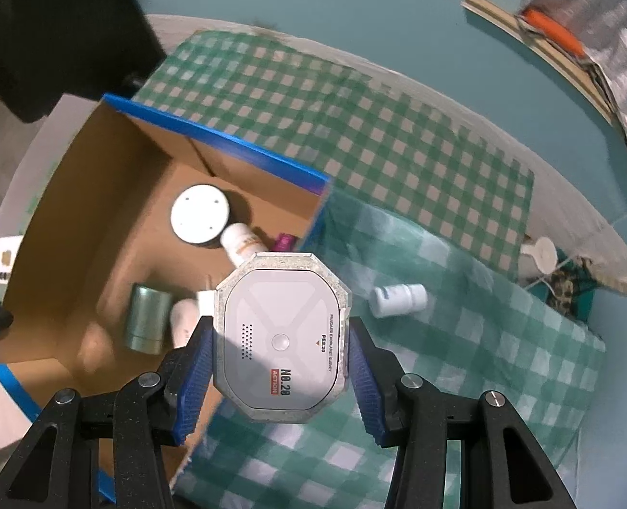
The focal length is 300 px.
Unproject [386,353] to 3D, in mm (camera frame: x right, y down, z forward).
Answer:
(25, 33, 94)

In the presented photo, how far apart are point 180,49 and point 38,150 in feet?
2.063

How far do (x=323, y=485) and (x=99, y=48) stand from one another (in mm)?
1244

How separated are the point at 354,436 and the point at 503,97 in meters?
0.737

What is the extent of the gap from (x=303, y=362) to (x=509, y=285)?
0.288 meters

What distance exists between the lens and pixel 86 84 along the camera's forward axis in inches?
26.19

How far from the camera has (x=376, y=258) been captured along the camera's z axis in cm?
28.4

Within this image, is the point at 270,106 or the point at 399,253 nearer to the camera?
the point at 399,253

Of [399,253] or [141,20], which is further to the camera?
[141,20]

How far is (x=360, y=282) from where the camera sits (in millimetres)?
280

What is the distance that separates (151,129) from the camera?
0.747 feet

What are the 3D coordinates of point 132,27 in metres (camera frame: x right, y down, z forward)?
(-0.627, -0.832, 0.682)

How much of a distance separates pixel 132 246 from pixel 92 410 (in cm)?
26.1

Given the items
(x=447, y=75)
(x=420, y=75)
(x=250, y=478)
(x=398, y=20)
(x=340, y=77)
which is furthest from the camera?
(x=340, y=77)

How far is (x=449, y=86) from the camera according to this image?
0.595 meters

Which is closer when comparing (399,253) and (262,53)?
(399,253)

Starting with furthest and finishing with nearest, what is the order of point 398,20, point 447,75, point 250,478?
point 447,75 → point 398,20 → point 250,478

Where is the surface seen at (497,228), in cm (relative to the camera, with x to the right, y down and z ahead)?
(46.5, -6.2, 63.9)

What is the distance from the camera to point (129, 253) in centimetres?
27.6

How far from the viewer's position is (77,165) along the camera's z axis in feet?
0.653

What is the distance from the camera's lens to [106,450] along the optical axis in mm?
183

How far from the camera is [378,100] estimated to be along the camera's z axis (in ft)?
2.203

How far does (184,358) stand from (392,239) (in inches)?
9.42
